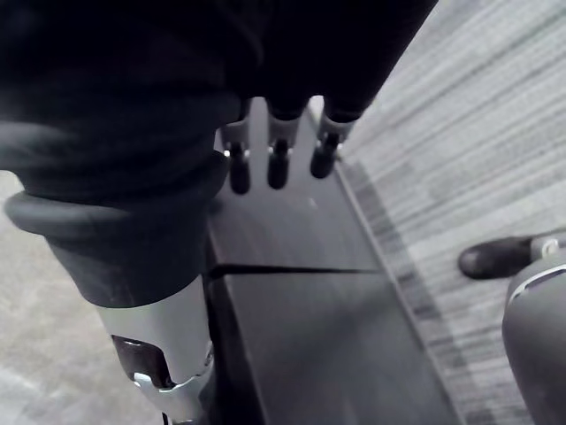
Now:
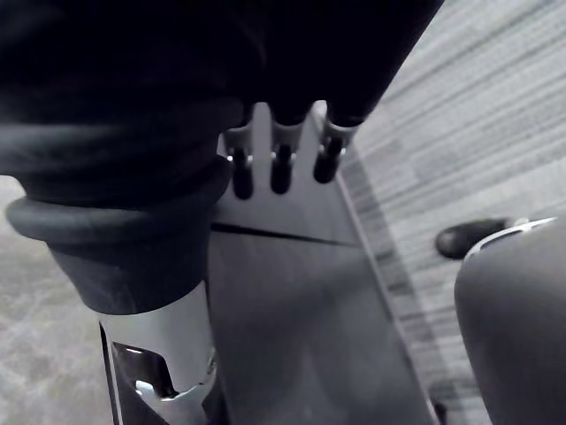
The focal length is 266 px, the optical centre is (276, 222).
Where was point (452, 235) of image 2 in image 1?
[475, 255]
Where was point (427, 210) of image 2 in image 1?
[446, 230]
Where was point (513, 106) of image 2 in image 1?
[523, 124]
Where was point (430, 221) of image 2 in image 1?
[450, 241]
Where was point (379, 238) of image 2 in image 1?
[399, 260]
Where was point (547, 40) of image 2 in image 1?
[551, 59]
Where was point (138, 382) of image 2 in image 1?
on the gripper
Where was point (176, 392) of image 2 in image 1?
on the gripper
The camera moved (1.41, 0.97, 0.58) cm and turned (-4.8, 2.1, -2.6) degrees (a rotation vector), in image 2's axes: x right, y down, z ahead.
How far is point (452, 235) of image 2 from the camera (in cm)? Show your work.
Same point in image 1: (475, 255)
Lens distortion: small
Corrected for the turn = (475, 255) rotated by (4.8, -2.1, 2.6) degrees = (458, 240)
Parallax in x = 458 - 452 = 6 px, too small to triangulate
Depth by eye ≈ 51.4 cm
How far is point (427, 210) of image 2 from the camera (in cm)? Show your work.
Same point in image 1: (446, 230)
Lens distortion: small
Corrected for the turn = (446, 230) rotated by (4.8, -2.1, 2.6) degrees = (433, 215)
Parallax in x = 433 - 427 = 6 px, too small to triangulate
Depth by eye ≈ 54.1 cm
